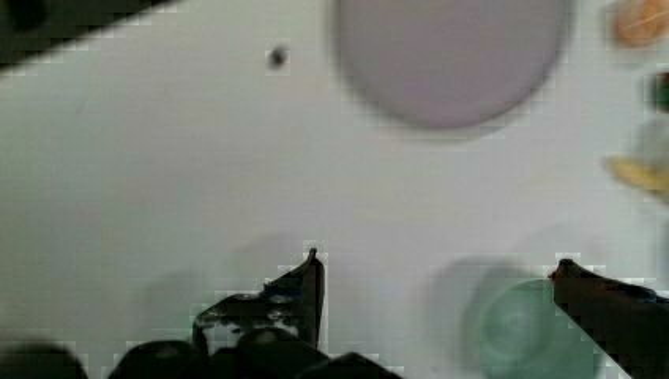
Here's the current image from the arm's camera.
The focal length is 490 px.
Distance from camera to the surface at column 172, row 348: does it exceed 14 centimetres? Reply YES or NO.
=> NO
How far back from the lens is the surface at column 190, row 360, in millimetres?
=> 91 millimetres
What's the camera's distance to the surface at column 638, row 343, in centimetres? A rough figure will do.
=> 13 centimetres
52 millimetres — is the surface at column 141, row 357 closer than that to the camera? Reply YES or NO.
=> NO
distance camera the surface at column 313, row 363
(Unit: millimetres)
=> 88 millimetres
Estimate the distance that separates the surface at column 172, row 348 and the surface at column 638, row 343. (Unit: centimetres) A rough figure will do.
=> 12 centimetres
